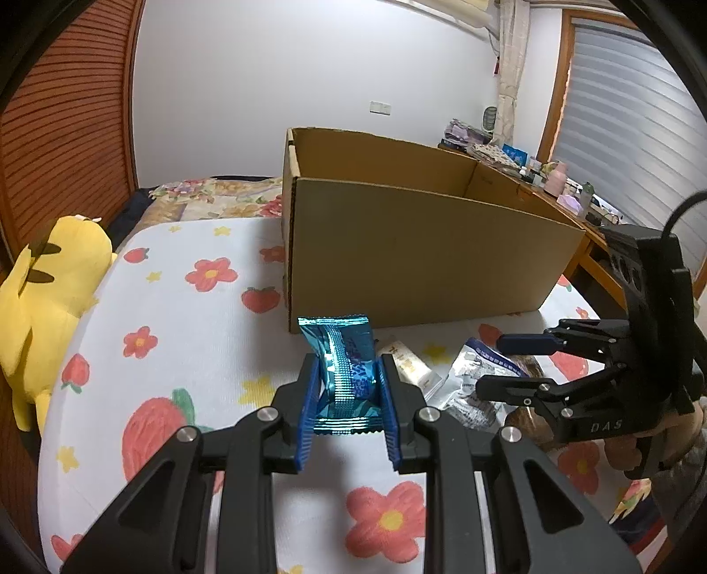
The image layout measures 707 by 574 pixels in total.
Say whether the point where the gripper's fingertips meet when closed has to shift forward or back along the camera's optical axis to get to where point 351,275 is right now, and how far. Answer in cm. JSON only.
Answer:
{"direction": "forward", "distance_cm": 4.8}

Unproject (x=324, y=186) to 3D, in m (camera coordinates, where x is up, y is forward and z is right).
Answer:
(0.055, 0.132, -0.014)

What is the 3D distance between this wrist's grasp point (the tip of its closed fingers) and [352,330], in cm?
1.7

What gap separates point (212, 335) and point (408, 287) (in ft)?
0.512

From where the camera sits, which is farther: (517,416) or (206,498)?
(517,416)

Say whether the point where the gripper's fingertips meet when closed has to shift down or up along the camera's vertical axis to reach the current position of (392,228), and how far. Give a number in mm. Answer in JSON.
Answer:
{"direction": "up", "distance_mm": 73}

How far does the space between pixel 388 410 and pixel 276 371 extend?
0.116m

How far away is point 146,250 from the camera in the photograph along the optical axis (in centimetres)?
25.7

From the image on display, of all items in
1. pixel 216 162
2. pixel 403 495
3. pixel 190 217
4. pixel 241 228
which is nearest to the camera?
pixel 403 495

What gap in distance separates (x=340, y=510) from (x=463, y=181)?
45.6 cm

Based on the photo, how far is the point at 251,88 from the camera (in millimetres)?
1381

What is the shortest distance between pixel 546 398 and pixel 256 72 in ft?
6.916

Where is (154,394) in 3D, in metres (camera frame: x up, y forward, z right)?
(-0.070, 0.141, -0.135)

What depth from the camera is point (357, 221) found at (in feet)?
0.497

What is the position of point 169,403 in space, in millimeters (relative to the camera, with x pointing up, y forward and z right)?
(-74, 140, -121)

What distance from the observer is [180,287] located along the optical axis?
0.732ft

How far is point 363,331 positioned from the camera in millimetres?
131

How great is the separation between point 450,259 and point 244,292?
178mm

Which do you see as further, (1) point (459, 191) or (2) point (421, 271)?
(1) point (459, 191)

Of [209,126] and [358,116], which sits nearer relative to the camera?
[209,126]

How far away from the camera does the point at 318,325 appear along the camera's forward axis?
0.431ft

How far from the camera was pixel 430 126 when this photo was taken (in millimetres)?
1892

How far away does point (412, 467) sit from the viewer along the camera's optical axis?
65mm

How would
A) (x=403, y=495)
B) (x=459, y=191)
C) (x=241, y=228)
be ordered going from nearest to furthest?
(x=403, y=495) → (x=241, y=228) → (x=459, y=191)

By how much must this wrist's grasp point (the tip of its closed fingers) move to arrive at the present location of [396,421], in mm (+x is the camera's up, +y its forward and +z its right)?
(-5, -55, 14)

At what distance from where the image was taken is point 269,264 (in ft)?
0.894

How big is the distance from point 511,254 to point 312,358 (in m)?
0.186
